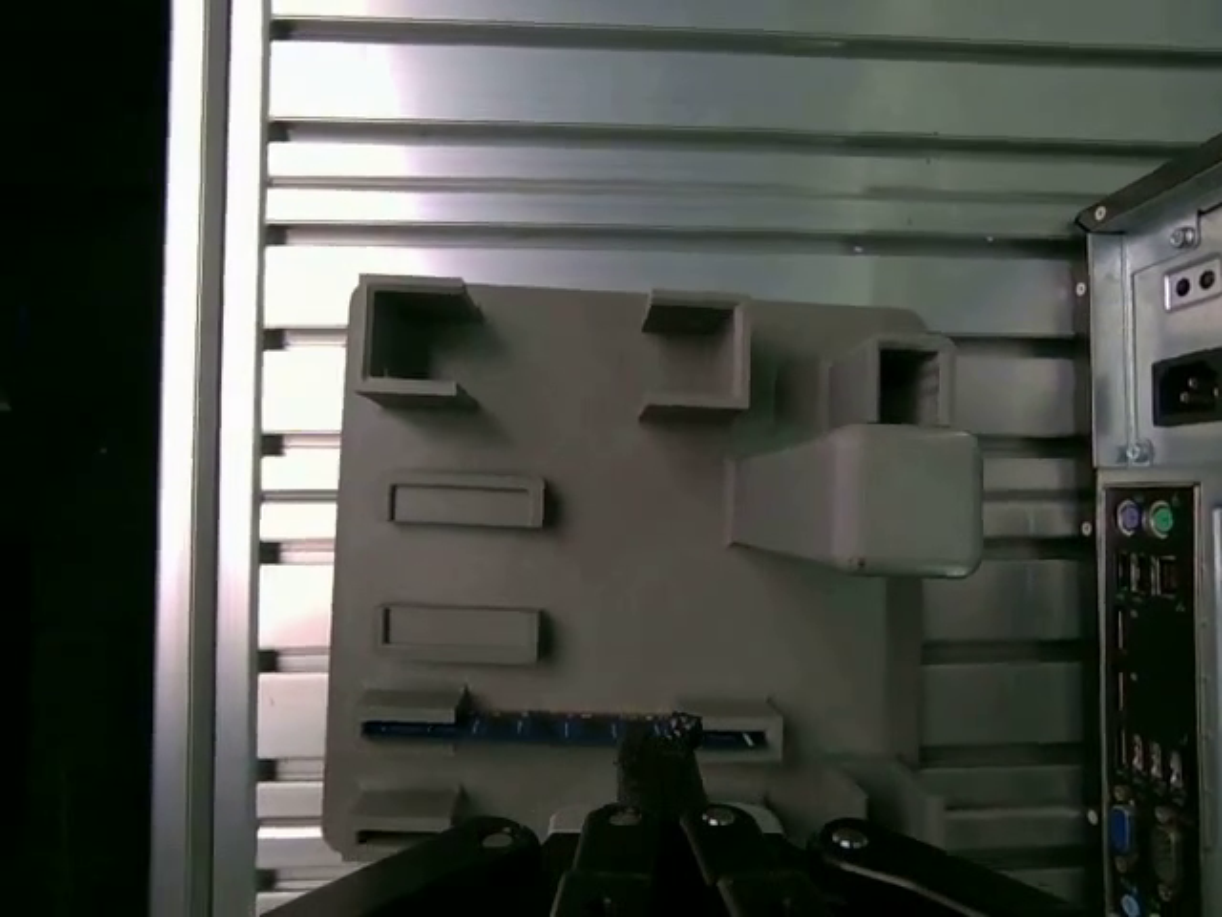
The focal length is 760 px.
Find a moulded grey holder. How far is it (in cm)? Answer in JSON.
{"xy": [545, 591], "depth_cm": 27.4}
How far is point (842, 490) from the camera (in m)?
0.144
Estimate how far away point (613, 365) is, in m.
0.278
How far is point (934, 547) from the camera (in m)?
0.142
